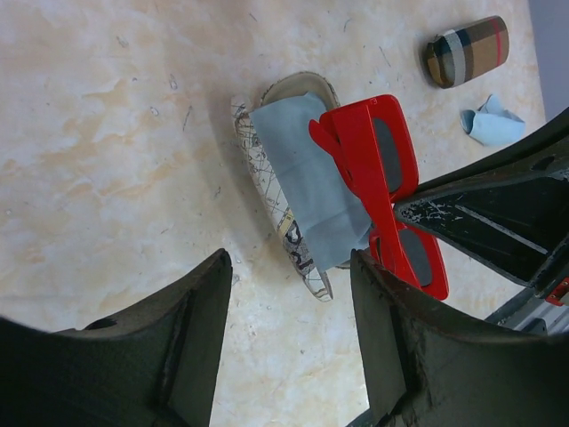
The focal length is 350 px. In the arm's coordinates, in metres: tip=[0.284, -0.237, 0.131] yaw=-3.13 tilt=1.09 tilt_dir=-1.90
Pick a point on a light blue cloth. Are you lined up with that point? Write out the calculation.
Light blue cloth: at (492, 124)
Where the gripper would land if lowered straight down: (205, 257)
Offset right in the picture ≈ 0.350 m
Offset up in the picture ≈ 0.162 m
Picture right, in the arm's axes = (cos(yaw), sin(yaw)) = (cos(-3.13), sin(-3.13)) = (-1.000, -0.012)
Picture up, in the arm's axes = (-sin(yaw), cos(yaw)) = (0.012, -1.000)
Move = offset right × picture right + offset up × picture up = 0.350 × (-1.000, -0.012) + 0.162 × (0.012, -1.000) = (-0.348, -0.166) m
Target = tip + move = (0.284, -0.237) + (-0.348, -0.166) = (-0.064, -0.403) m
Length of the move = √((-0.348)² + (-0.166)²) = 0.386 m
Lined up (within 0.02 m)? 0.386 ≥ 0.02, so no
